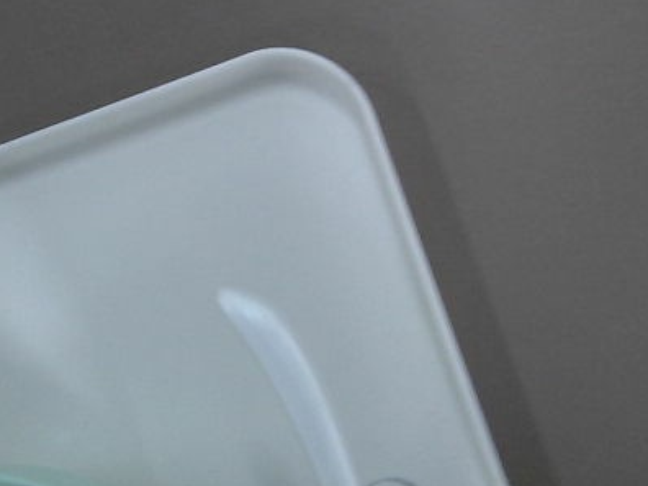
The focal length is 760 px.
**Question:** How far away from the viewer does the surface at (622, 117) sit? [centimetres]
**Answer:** About 26.3 cm

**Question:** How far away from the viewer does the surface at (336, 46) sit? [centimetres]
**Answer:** About 26.9 cm

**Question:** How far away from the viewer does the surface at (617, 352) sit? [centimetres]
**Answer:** About 26.4 cm

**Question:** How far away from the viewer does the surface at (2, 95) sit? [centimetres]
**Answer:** About 28.5 cm

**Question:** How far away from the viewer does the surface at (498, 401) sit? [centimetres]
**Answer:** About 26.8 cm

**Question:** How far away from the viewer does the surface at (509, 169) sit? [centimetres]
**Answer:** About 26.7 cm

